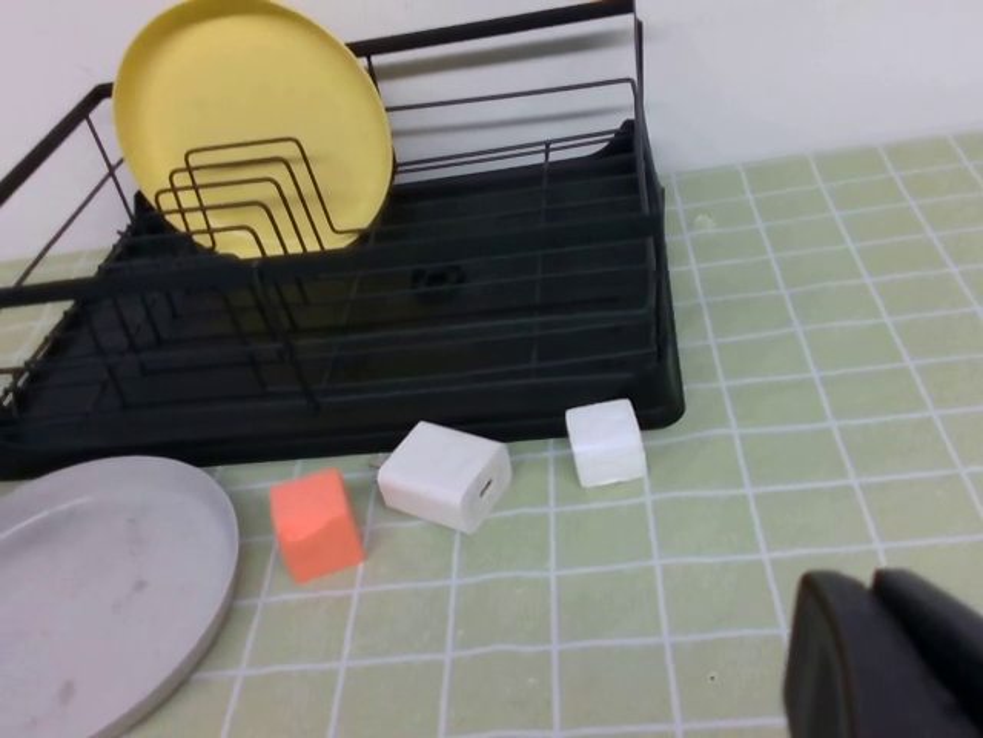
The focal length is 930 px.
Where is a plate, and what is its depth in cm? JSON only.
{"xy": [220, 73], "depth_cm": 61.2}
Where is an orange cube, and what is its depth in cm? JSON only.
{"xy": [312, 515], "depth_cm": 45.6}
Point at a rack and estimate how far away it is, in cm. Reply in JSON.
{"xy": [499, 300], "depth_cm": 61.2}
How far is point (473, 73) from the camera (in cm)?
69.8
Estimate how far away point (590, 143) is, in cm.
72.6
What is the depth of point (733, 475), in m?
0.484
